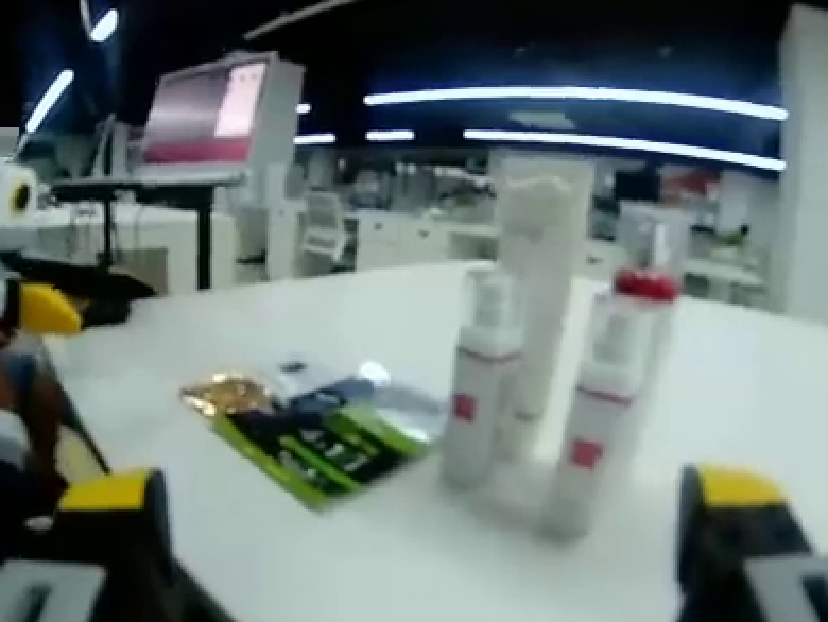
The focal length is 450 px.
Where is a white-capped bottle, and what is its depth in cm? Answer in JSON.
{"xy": [493, 330], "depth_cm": 22.1}
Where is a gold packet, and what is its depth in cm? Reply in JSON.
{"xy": [228, 393], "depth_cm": 31.9}
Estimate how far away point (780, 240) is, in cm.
226.0
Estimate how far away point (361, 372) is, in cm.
40.3
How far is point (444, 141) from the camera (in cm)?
518.6
